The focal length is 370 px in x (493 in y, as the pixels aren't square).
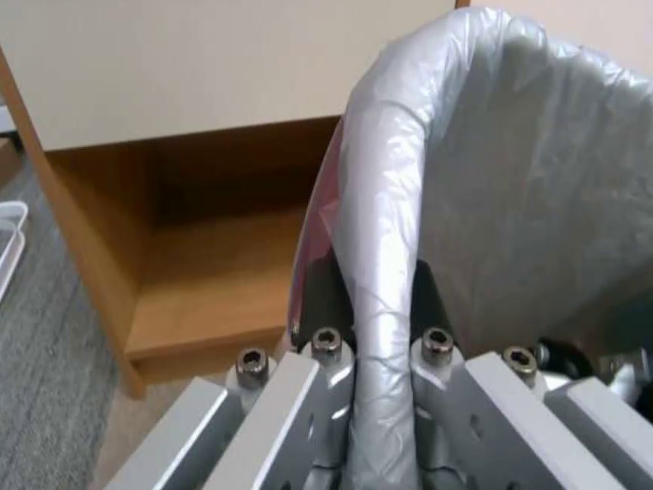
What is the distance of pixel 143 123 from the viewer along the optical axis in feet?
1.074

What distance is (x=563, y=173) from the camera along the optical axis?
5.36 inches

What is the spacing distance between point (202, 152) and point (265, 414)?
0.650m

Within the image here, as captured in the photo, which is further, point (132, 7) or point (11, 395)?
point (11, 395)

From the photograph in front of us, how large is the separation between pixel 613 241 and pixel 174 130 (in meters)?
0.324

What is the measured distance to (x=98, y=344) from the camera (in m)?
0.553

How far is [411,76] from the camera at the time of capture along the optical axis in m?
0.090

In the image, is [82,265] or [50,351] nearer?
[82,265]

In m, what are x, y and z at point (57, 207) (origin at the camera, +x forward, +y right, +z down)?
(0.352, -0.256, -0.027)

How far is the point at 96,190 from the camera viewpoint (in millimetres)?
419

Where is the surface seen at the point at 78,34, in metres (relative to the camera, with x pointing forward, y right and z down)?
(0.286, -0.192, -0.122)

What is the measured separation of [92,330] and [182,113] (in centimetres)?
38.5

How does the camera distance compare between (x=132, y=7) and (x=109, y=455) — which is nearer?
(x=132, y=7)

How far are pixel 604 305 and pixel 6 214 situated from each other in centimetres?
94.4

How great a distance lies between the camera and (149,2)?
0.930ft

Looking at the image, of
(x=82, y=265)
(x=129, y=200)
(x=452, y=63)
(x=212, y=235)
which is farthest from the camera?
(x=212, y=235)

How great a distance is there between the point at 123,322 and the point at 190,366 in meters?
0.096

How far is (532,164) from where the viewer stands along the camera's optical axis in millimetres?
134

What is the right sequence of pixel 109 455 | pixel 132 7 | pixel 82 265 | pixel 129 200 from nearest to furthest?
pixel 132 7
pixel 82 265
pixel 109 455
pixel 129 200

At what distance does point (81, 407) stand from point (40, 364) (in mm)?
101

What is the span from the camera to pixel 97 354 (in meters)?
0.544

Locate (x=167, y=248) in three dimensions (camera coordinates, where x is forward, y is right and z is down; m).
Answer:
(0.571, -0.244, 0.003)

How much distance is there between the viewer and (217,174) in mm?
692
